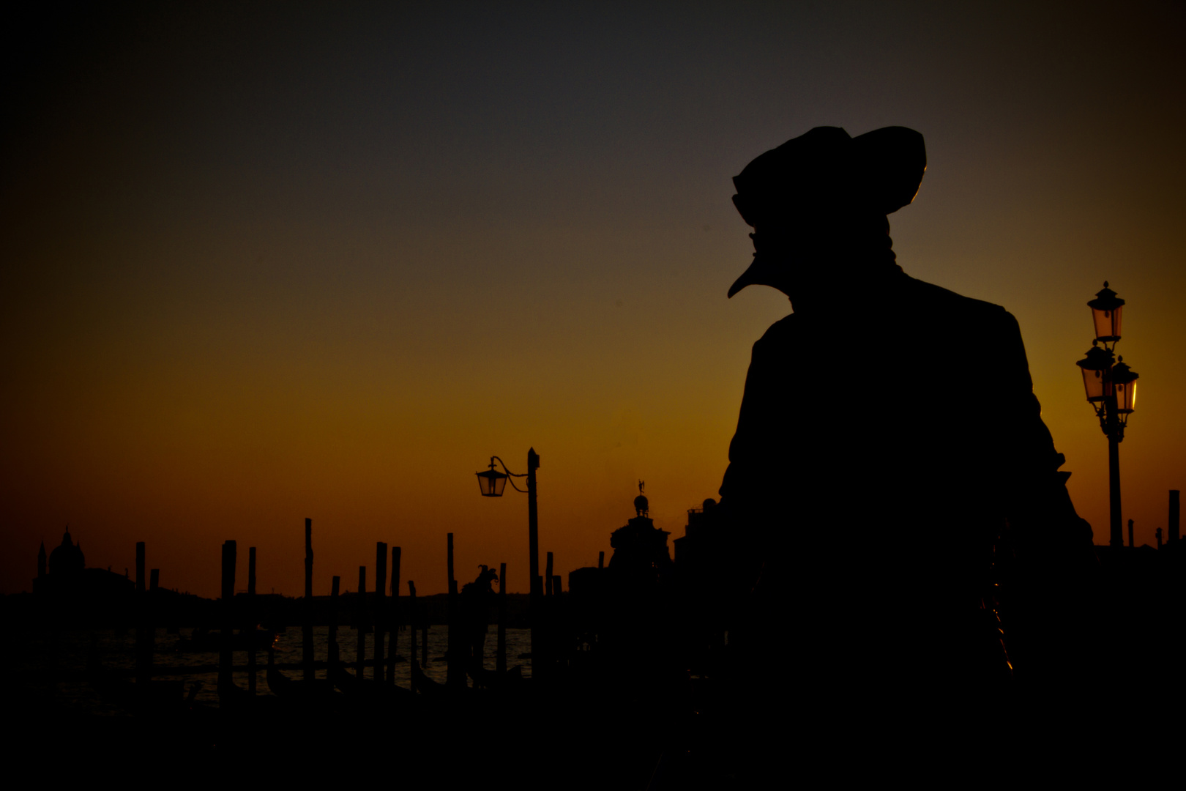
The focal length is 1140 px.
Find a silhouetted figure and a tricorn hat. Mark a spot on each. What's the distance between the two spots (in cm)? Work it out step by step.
Silhouetted figure: at (885, 454), depth ~ 219.4 cm
Tricorn hat: at (833, 172), depth ~ 223.8 cm
Gap across the image ~ 55.7 cm
Depth gap = 223.8 - 219.4 = 4.4 cm
Straight-line distance = sqrt(gap across the image**2 + depth gap**2) = sqrt(55.7**2 + 4.4**2) = 55.9 cm
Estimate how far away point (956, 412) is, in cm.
219.6
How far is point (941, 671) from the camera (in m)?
2.180
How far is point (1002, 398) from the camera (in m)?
2.201
